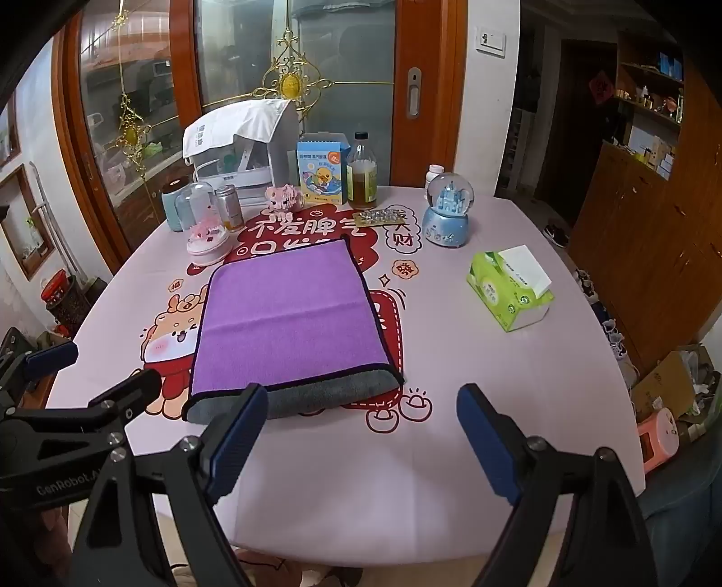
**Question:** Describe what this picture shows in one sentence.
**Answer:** Black gripper arms with blue pads reach over a pink-covered table that holds a purple cloth, a green tissue pack, ornaments, a bottle and a white appliance, with glass-paned doors behind it.

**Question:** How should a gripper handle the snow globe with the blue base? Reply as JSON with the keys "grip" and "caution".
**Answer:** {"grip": "Hold it gently but securely around the blue base and keep it upright", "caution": "Avoid squeezing or knocking the clear globe, as it may break"}

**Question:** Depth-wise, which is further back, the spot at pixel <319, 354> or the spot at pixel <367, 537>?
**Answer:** Farther: the spot at pixel <319, 354>

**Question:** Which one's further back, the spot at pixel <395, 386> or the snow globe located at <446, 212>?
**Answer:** The snow globe located at <446, 212> is farther.

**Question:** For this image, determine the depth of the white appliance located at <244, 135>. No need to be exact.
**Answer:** It's about 20 inches away.

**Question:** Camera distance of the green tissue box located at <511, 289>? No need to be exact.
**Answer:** 15 inches.

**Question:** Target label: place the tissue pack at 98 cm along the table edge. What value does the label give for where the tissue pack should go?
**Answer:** The label gives 98 cm.

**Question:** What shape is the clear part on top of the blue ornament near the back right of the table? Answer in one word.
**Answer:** Sphere

